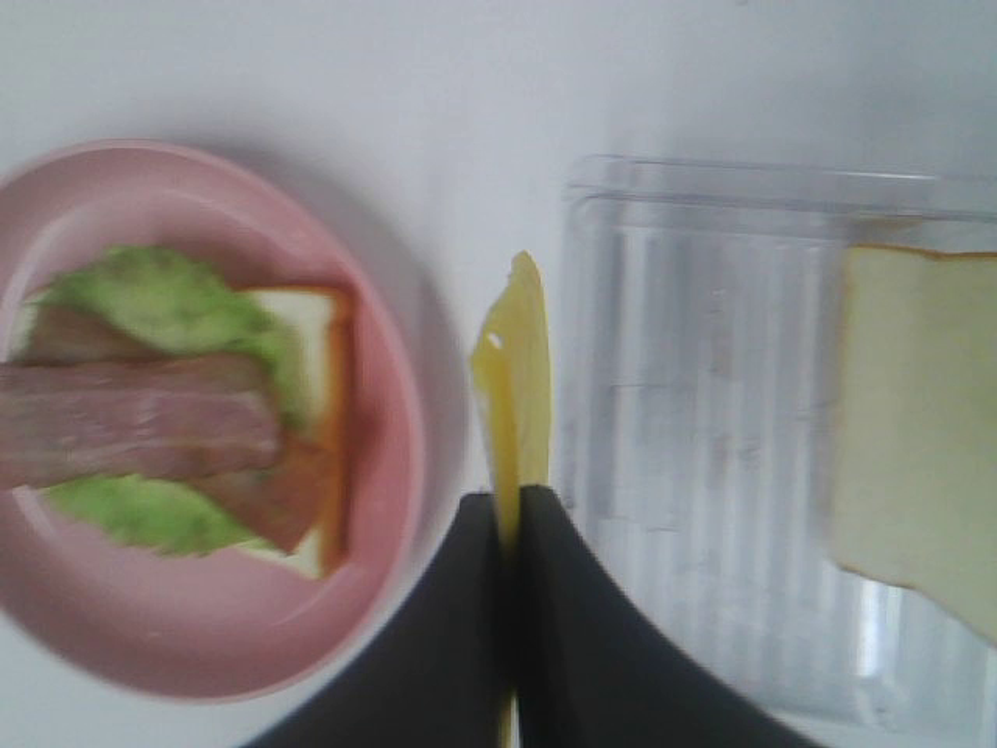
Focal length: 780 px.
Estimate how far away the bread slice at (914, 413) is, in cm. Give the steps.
Physical size ≈ 9.9 cm
Endpoints: (914, 251), (914, 588)
Size in the image = 588 - 251 = 337 px
Distance from the camera = focal length * physical size / size in the image = 780 * 9.9 / 337 = 22.9 cm
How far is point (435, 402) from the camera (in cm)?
29.9
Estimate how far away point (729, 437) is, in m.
0.281
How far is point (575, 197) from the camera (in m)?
0.283
